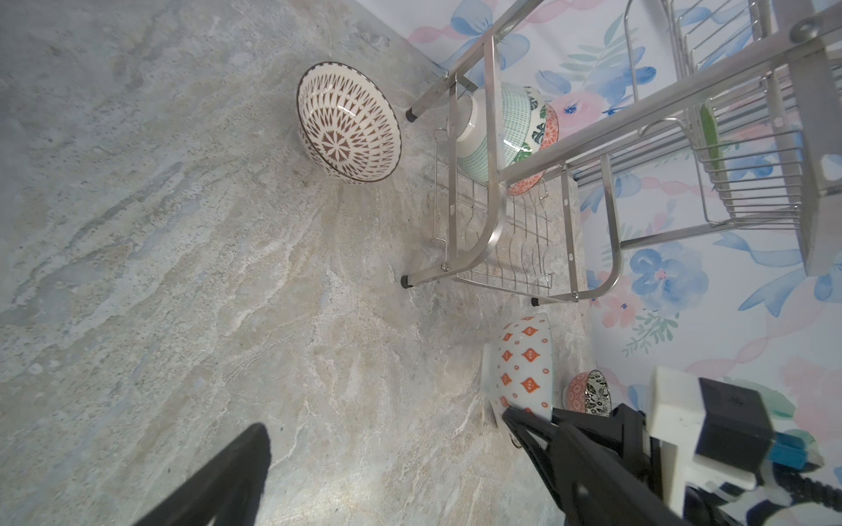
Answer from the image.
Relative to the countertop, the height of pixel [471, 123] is 10.6 cm.
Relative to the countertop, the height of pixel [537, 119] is 15.2 cm.
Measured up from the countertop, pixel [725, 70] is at 29.8 cm.
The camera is 29.9 cm above the countertop.
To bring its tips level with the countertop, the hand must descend 21.9 cm.
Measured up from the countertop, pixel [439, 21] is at 3.6 cm.
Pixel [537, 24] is 12.6 cm above the countertop.
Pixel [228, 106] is 0.0 cm above the countertop.
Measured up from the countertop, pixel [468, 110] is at 10.5 cm.
